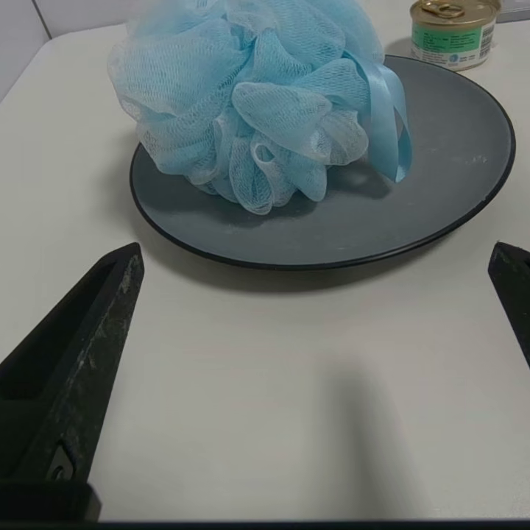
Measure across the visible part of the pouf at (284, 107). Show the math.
Physical size ≈ 14.0 cm
Opposite edges: (121, 107), (405, 107)
Size in the image = 405 - 121 = 284 px
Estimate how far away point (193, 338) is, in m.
0.227
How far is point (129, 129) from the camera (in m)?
0.375
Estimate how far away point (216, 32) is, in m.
0.206
